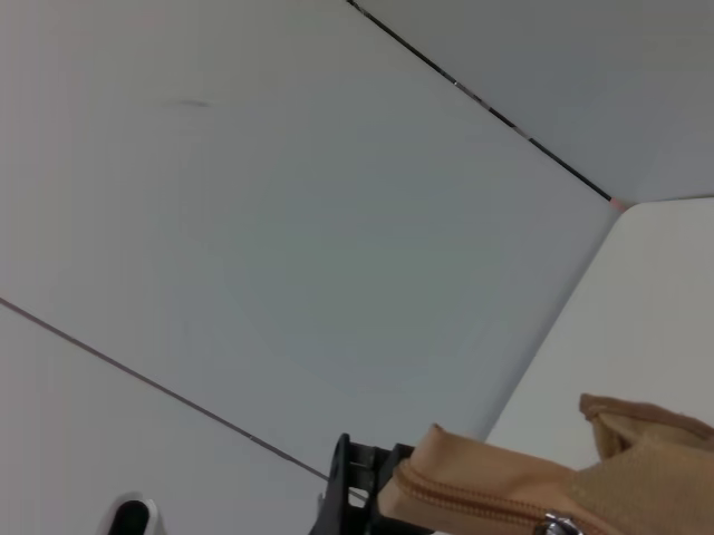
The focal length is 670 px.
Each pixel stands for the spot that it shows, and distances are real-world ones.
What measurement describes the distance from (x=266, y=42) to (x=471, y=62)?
0.191 meters

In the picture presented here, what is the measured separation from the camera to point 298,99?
25.12 inches

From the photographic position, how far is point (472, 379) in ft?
2.284

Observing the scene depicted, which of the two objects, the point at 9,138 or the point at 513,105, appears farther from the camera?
the point at 513,105

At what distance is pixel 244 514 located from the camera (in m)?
0.643

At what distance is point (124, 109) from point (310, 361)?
285 millimetres

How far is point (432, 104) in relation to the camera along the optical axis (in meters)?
0.669

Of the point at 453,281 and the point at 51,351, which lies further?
the point at 453,281

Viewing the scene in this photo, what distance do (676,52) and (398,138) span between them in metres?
0.266

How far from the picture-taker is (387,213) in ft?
2.180

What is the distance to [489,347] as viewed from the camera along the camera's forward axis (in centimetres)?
69.9

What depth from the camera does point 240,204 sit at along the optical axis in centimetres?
63.0

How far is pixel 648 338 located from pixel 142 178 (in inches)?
18.06

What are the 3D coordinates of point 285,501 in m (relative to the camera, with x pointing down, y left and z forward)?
(0.223, 0.076, 0.652)

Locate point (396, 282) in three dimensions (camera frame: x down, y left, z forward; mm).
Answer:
(13, -32, 670)

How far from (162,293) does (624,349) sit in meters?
0.411

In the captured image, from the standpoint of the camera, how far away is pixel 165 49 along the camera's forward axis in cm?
60.8

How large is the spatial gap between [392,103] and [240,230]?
0.192m

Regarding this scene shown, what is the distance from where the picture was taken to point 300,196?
64.3 centimetres

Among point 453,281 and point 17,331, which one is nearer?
point 17,331

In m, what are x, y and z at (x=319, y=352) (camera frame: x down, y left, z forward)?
(0.081, 0.044, 0.654)
